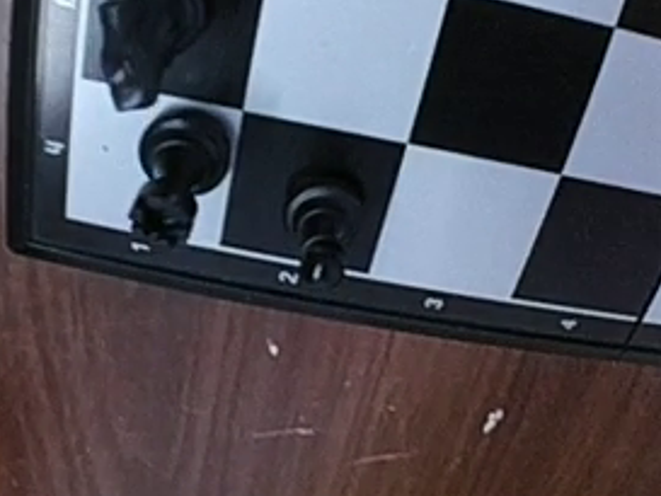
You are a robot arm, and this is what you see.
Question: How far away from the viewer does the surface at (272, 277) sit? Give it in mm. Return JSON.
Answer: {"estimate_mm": 173}

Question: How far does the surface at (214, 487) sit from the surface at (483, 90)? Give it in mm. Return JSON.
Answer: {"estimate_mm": 150}

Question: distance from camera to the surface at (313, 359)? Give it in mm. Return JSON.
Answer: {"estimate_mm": 208}

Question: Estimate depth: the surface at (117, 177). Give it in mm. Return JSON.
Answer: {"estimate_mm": 160}

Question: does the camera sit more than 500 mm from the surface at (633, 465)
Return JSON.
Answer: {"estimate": false}

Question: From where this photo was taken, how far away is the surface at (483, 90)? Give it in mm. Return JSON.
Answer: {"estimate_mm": 147}

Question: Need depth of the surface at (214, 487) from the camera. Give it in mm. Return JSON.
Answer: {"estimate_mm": 239}

